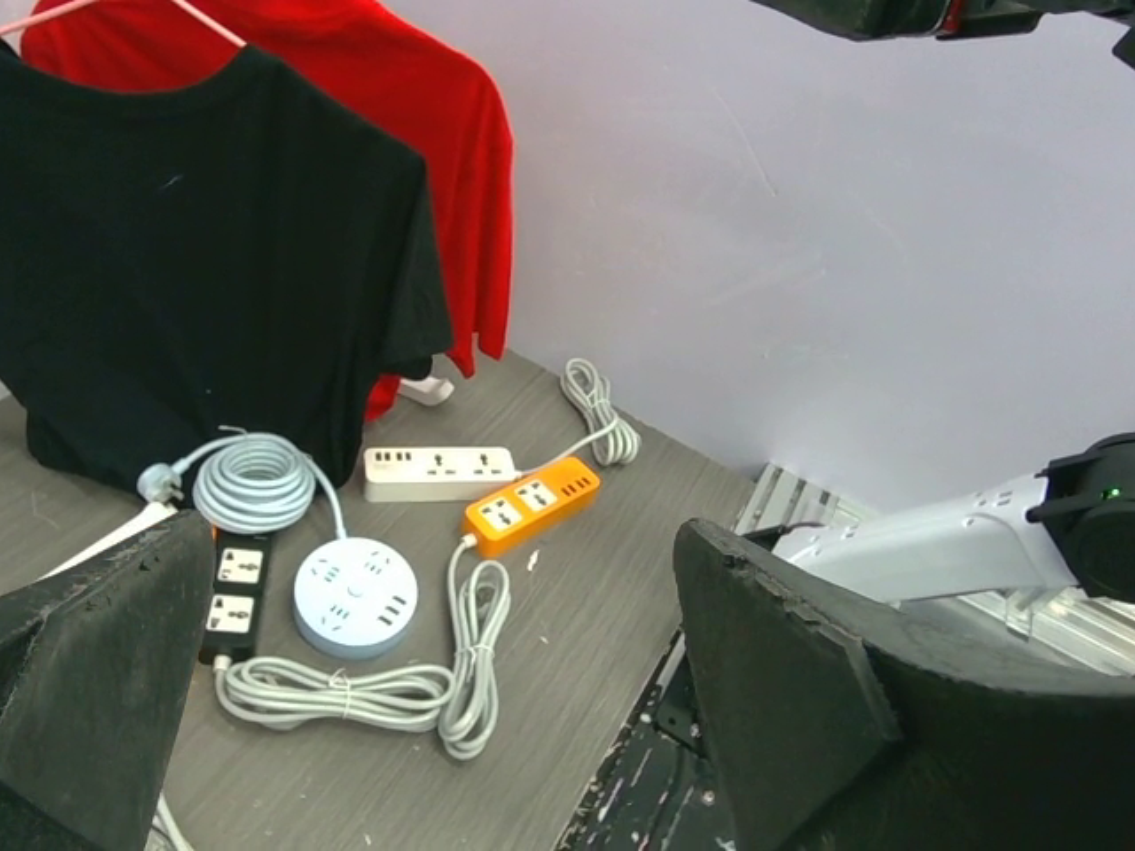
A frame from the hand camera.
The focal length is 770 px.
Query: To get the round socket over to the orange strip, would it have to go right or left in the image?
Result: right
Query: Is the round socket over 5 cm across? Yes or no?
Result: yes
